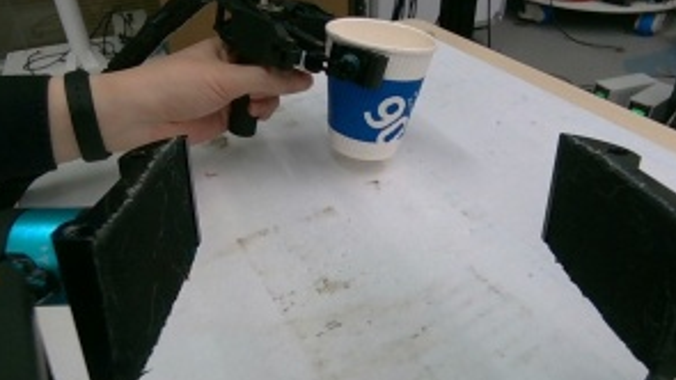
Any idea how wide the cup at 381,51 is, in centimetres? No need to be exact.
7 cm
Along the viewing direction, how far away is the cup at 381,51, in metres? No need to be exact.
0.33 m
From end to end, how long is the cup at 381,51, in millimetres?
109 mm
